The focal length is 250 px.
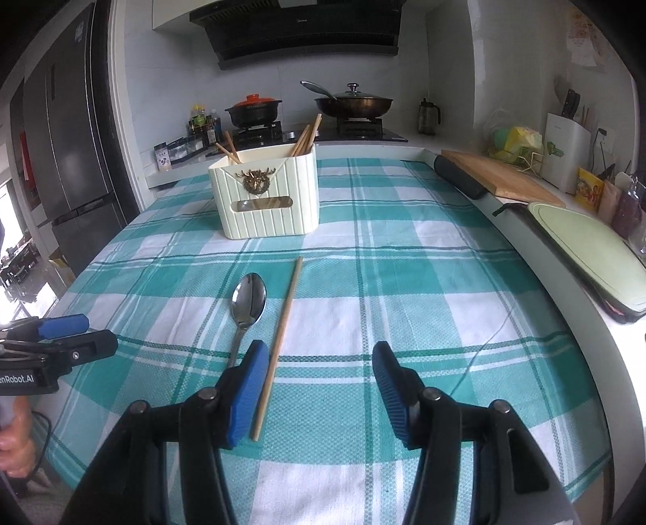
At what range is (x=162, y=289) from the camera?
308mm

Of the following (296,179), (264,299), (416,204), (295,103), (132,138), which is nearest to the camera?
(264,299)

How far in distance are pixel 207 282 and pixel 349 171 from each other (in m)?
0.495

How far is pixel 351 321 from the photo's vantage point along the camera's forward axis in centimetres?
24.8

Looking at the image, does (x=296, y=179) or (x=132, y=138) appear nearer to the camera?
(x=296, y=179)

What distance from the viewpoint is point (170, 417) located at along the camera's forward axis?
64 millimetres

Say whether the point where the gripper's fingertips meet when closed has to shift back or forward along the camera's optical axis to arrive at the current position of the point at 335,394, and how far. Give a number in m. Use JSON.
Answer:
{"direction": "forward", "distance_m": 0.060}

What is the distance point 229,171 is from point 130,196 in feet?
2.514

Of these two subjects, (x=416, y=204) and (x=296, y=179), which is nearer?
(x=296, y=179)

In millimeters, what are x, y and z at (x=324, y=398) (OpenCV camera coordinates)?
(4, 98, 187)

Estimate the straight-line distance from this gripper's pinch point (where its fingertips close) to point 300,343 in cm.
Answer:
10.7

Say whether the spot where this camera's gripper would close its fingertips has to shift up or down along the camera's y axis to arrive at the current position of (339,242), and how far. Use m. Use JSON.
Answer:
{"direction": "up", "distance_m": 0.091}

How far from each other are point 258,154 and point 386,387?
0.443 meters

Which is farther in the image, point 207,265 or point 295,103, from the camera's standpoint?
point 295,103

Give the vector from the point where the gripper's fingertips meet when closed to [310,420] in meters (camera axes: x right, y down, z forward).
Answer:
(-0.008, 0.074, 0.043)

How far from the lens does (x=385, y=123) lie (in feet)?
3.569

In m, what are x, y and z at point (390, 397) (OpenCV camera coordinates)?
(0.027, 0.045, 0.084)

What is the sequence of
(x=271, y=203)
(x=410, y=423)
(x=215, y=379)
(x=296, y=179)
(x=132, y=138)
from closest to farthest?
(x=410, y=423), (x=215, y=379), (x=296, y=179), (x=271, y=203), (x=132, y=138)

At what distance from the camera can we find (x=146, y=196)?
0.772m

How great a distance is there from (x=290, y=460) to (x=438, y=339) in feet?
0.567

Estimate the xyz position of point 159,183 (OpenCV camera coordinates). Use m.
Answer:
(-0.626, -0.377, 0.773)

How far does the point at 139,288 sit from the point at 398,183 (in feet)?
1.905

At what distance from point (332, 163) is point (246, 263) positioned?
0.502 meters

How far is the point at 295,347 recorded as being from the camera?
9.01 inches

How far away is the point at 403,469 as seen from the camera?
0.432ft

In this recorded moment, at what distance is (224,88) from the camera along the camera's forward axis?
0.974 m

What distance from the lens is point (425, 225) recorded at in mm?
386
